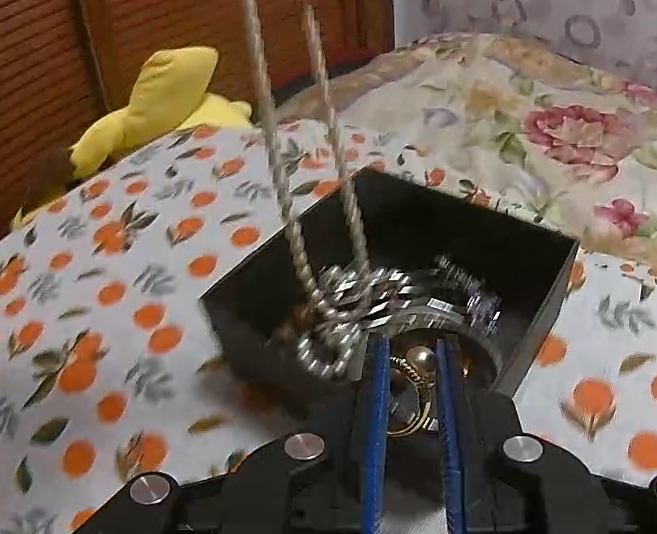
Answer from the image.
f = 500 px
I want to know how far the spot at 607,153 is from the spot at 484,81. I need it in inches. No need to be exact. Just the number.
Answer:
15
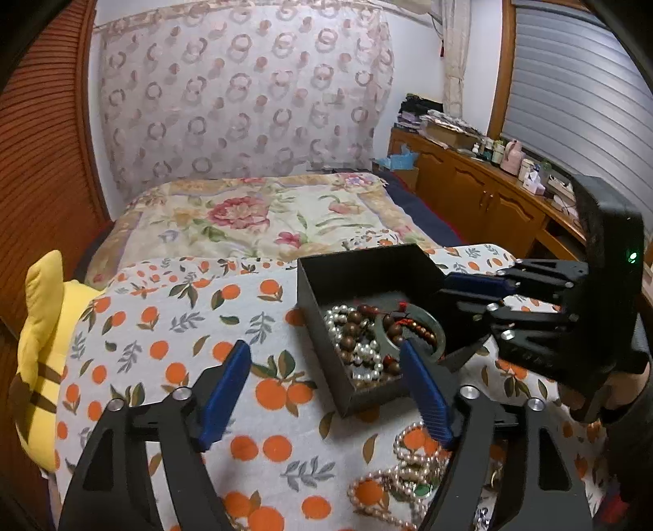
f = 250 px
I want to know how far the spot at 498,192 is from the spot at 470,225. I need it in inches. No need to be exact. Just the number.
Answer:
12
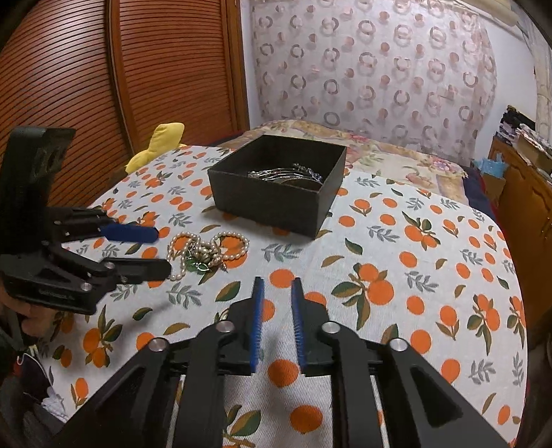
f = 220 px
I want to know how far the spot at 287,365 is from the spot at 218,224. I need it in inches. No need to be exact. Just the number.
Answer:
7
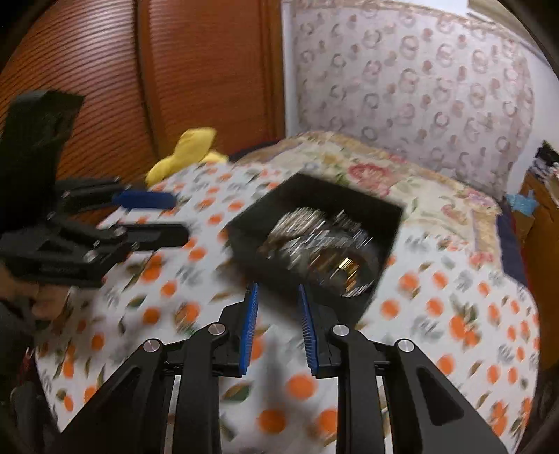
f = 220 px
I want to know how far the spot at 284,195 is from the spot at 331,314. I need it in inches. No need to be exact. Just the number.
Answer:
6
